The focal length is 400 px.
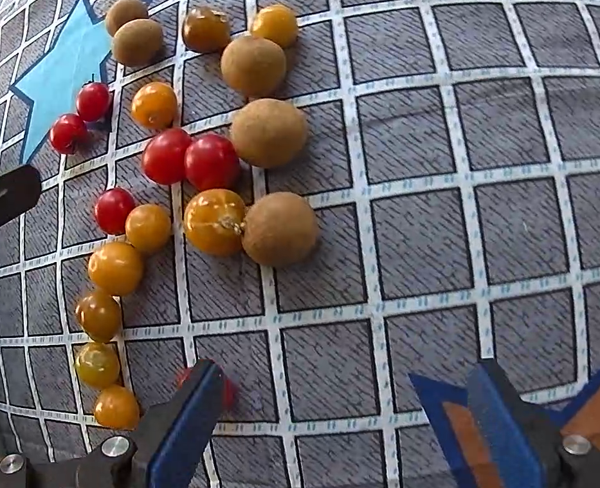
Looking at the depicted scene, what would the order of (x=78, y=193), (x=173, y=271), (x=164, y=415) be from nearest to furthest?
(x=164, y=415), (x=173, y=271), (x=78, y=193)

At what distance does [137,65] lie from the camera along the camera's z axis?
6.87 inches

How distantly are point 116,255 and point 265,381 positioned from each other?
0.079 m

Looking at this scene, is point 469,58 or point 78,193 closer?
point 469,58

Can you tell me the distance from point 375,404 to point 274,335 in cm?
4.5

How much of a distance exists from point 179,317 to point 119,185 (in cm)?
6.9

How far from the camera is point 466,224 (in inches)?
5.14

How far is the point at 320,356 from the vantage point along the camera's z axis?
13.9cm

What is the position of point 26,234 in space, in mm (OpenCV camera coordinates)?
(-159, -7, 189)

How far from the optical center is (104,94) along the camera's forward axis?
0.553 feet

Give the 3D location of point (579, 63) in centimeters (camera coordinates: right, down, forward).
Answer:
(11.3, -7.8, 12.3)

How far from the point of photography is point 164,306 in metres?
0.158

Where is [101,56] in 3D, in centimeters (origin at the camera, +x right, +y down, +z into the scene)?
(-11.4, -10.6, 18.7)

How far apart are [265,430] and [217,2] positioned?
0.196 m

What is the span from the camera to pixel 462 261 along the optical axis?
0.426ft

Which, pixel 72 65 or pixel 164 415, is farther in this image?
pixel 72 65

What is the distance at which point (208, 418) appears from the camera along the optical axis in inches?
3.79

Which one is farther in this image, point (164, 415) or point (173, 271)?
point (173, 271)

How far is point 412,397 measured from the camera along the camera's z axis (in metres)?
0.129

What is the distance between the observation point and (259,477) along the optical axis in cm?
14.0

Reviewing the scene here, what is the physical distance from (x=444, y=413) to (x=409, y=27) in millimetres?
153

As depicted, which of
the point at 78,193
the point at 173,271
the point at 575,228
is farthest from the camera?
the point at 78,193

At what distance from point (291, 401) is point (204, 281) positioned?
0.058 meters
